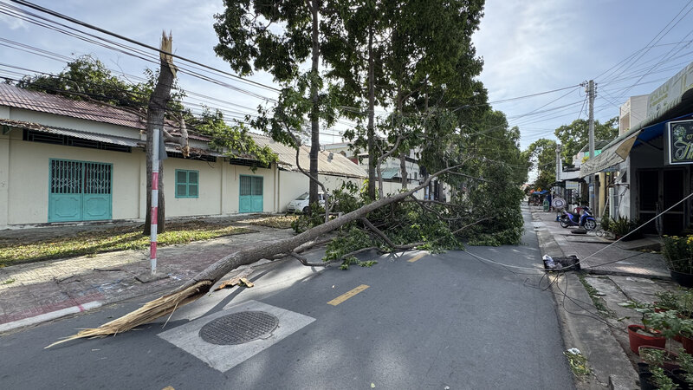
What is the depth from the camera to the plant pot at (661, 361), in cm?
267.6
